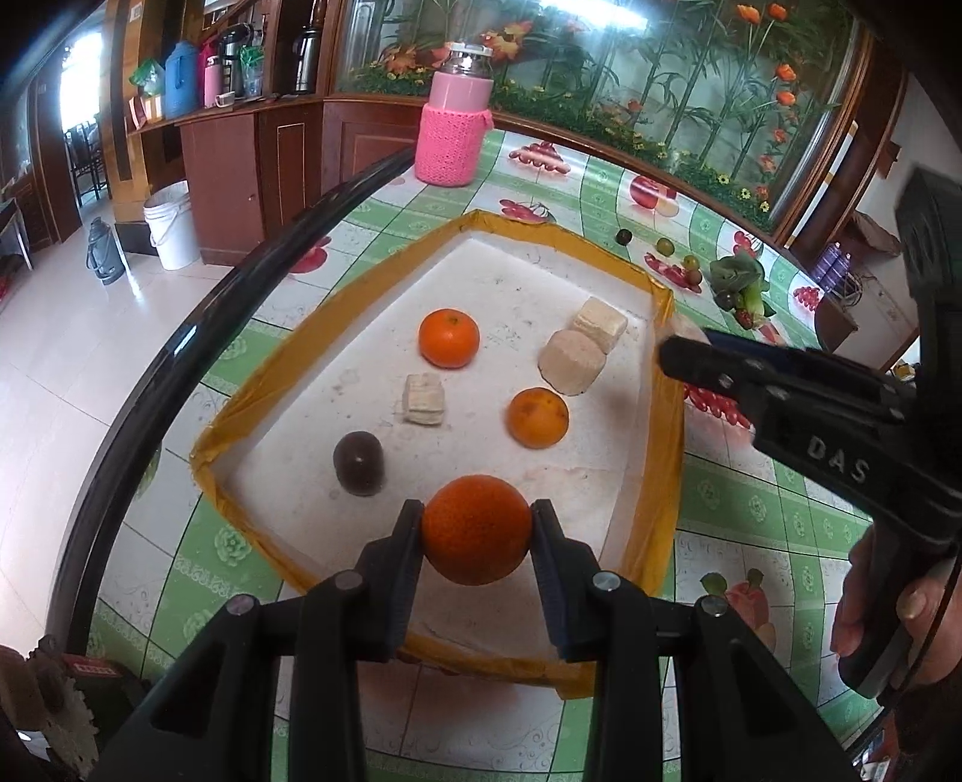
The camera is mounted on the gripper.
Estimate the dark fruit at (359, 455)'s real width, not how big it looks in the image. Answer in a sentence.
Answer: Side to side, the width of the dark fruit at (359, 455) is about 2.2 cm.
